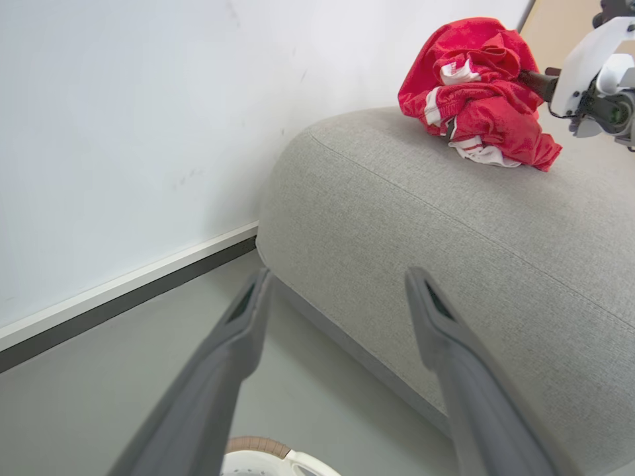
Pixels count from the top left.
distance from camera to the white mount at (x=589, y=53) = 298 mm
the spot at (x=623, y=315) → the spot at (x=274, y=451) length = 344 mm
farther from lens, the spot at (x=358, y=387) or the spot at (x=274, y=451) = the spot at (x=358, y=387)
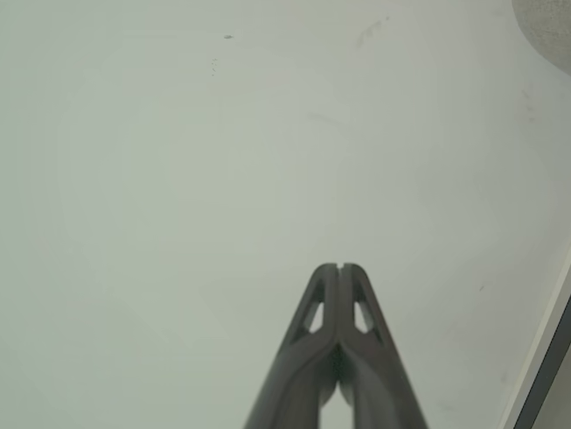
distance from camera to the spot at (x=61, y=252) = 662 mm
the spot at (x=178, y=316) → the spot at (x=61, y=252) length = 190 mm
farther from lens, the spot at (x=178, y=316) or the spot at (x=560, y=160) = the spot at (x=178, y=316)
